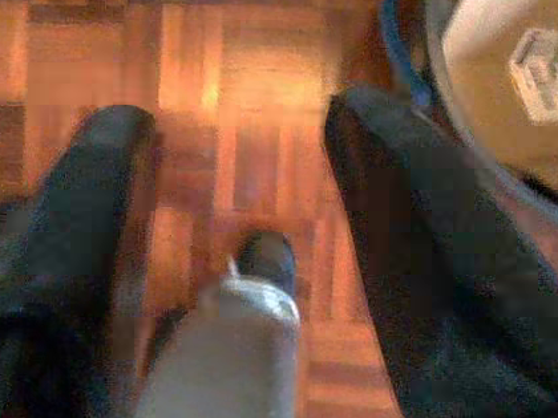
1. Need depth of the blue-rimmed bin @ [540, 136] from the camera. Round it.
~47 cm
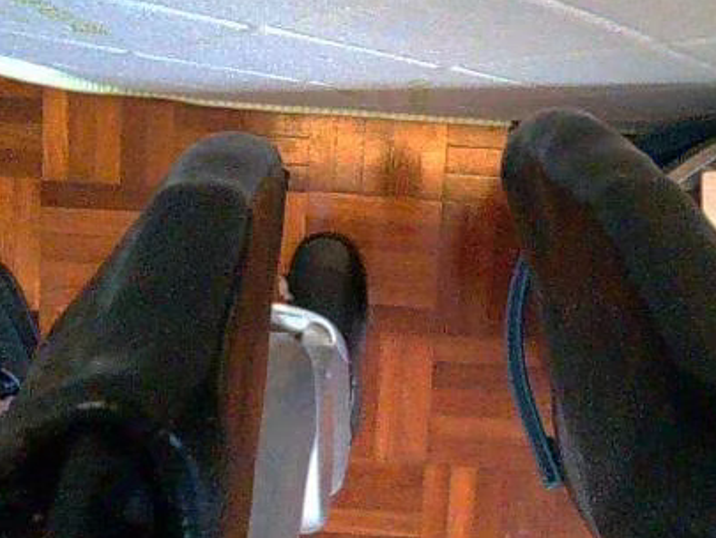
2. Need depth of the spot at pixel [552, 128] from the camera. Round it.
~10 cm
